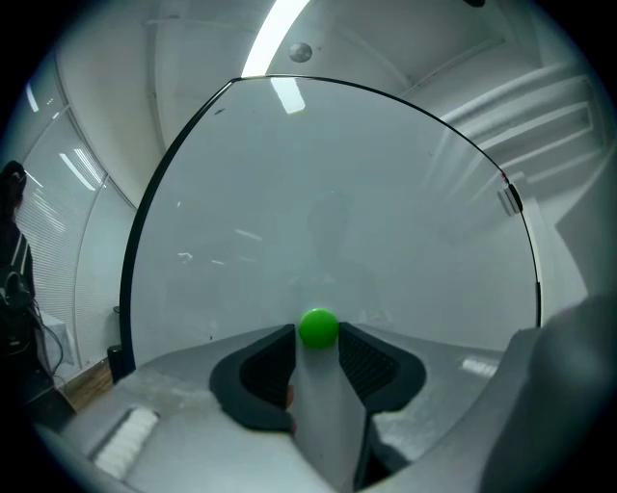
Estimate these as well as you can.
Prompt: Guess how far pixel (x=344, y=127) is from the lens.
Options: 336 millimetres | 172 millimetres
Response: 172 millimetres

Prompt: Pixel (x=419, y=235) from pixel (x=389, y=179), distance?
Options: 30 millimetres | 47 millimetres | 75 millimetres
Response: 75 millimetres

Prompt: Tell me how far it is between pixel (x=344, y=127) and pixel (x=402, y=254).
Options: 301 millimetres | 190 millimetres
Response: 190 millimetres

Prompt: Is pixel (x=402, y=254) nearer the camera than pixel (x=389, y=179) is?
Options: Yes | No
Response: Yes

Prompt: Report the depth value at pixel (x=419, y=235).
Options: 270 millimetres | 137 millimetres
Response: 137 millimetres

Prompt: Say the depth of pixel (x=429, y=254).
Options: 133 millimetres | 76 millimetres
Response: 133 millimetres

